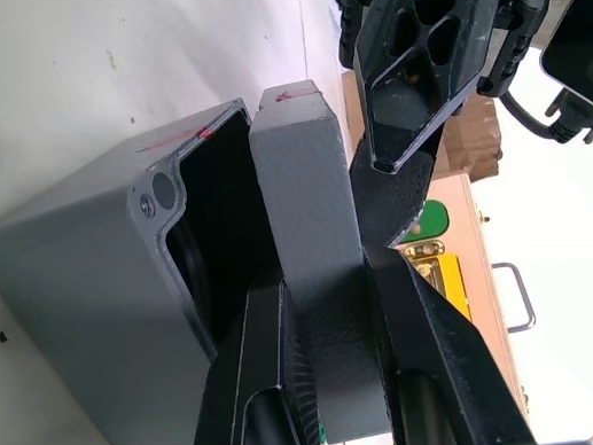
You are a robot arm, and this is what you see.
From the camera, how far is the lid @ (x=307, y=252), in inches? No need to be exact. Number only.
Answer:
3
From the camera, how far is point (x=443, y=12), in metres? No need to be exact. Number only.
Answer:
0.10
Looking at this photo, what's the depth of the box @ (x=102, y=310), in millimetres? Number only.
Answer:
95
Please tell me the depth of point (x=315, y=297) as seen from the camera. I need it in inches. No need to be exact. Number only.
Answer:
3
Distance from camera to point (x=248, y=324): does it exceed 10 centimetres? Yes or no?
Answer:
no
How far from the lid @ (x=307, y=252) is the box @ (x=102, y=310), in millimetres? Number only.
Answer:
47
